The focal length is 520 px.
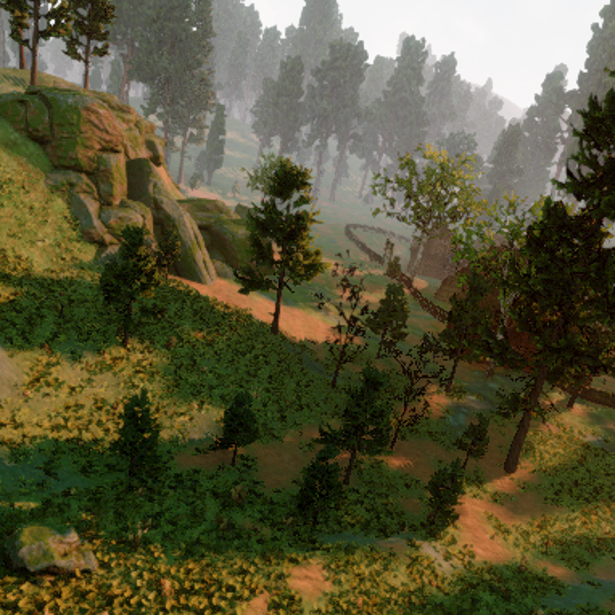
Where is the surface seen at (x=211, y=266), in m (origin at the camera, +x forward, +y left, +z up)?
(44.61, 7.99, 3.29)

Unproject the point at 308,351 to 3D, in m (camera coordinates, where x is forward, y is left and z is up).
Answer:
(37.75, -0.16, -3.39)

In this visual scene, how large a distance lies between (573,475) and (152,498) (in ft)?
81.9

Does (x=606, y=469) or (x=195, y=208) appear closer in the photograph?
(x=606, y=469)

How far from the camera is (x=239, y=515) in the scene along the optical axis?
19371mm

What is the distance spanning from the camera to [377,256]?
75225 mm

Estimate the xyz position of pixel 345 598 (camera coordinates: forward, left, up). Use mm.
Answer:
(16155, -1263, -9555)

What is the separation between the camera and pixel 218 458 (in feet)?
77.3

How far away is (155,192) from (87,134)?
21.3ft

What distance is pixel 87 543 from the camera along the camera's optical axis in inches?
585

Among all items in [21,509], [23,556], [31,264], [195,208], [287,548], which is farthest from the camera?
[195,208]

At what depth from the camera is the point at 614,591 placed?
20.9 meters

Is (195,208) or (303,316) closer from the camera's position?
(303,316)

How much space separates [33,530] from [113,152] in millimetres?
30185

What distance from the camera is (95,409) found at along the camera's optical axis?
74.4 feet

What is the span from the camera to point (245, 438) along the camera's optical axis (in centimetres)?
2221

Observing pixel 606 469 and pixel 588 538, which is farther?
pixel 606 469

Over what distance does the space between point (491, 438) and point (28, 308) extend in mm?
27667

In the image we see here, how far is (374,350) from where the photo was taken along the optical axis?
1665 inches

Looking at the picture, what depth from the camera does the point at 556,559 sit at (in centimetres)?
2326

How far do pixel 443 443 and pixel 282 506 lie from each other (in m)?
13.9

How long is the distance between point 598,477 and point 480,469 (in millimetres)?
7587

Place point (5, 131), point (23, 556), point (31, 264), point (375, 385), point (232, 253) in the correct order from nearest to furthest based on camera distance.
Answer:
1. point (23, 556)
2. point (375, 385)
3. point (31, 264)
4. point (5, 131)
5. point (232, 253)
